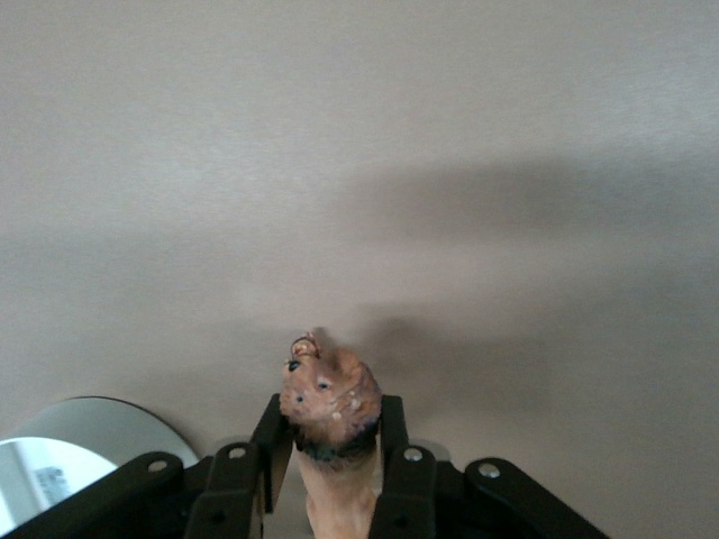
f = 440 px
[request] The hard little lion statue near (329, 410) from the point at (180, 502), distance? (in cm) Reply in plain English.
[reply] Between the hard little lion statue near (329, 410) and the point at (180, 502), the distance is 4.7 cm.
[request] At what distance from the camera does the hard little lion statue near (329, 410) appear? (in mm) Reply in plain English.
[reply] The estimated depth of the hard little lion statue near (329, 410) from the camera is 134 mm.
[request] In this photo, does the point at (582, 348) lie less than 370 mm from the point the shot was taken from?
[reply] yes
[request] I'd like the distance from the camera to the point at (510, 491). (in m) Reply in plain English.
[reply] The camera is separated from the point at (510, 491) by 0.102 m.
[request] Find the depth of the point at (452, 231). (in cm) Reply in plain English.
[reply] The point at (452, 231) has a depth from the camera of 18.8 cm.
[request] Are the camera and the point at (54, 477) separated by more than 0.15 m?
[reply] yes
